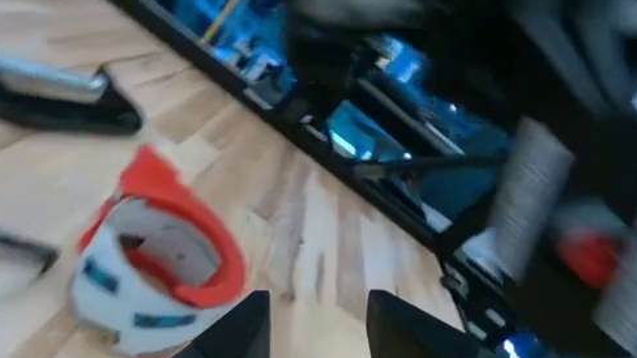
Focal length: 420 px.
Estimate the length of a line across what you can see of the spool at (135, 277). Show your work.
Actual size ≈ 9.9 cm
Edges: (89, 324), (207, 206)
Apparent size = √((207 - 89)² + (324 - 206)²) = 167 px
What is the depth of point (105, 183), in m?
0.33
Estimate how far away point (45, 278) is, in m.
0.24
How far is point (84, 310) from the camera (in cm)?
22.9
